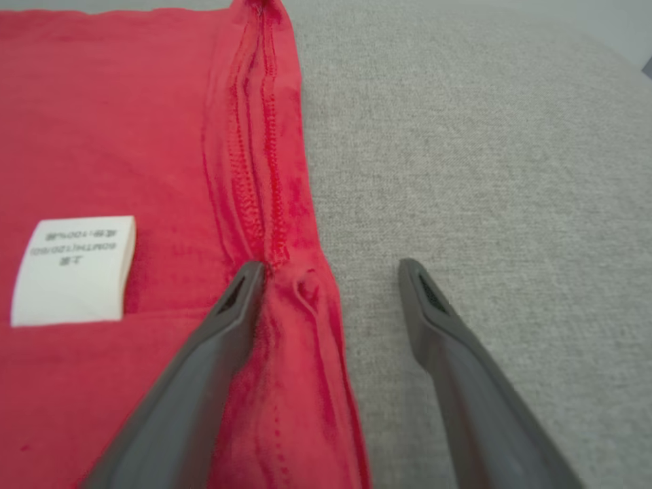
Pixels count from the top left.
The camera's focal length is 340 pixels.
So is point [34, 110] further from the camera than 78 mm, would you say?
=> Yes
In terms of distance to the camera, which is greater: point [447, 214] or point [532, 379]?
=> Point [447, 214]
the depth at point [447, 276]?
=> ~107 mm
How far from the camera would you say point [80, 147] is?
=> ~128 mm
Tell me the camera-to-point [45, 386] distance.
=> ~82 mm
